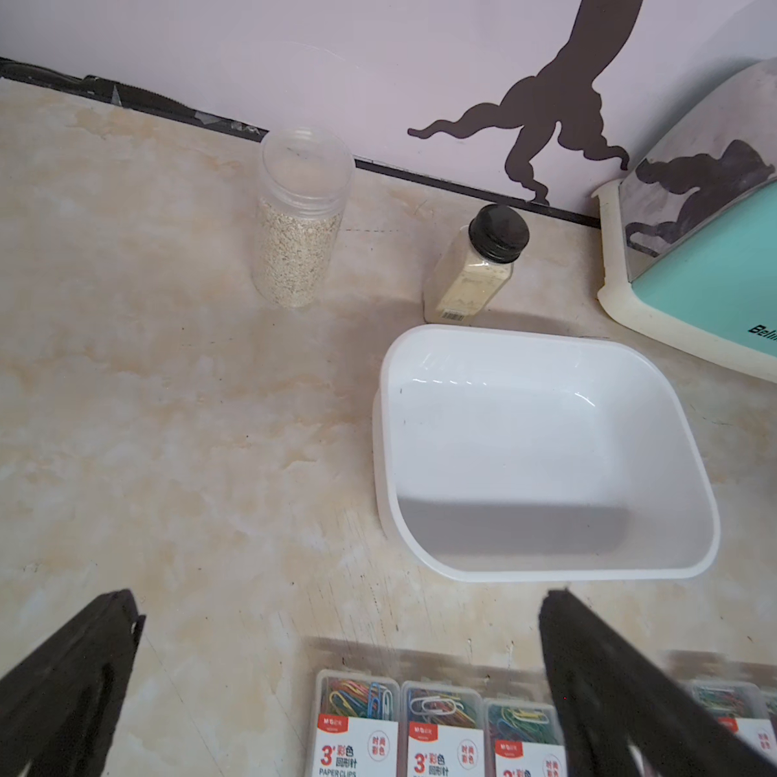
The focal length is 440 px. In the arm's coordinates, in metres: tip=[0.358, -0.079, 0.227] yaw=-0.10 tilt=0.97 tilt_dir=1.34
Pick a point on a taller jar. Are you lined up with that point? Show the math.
Taller jar: pixel (300, 223)
Going straight down, the gripper lands at: (264, 619)
Offset right in the picture ≈ 0.002 m
Offset up in the picture ≈ 0.219 m
Picture right, in the arm's axes = (cos(yaw), sin(yaw)) = (cos(-0.10), sin(-0.10)) = (0.995, -0.100)
Picture up, in the arm's axes = (-sin(yaw), cos(yaw)) = (0.100, 0.995)
Move = offset right * picture right + offset up * picture up = 0.002 * (0.995, -0.100) + 0.219 * (0.100, 0.995) = (0.024, 0.218) m
Goal = tip + move = (0.358, -0.079) + (0.024, 0.218) = (0.382, 0.139) m
Length of the move = sqrt(0.024^2 + 0.218^2) = 0.219 m
Lined up (within 0.02 m)? 0.219 >= 0.02, so no
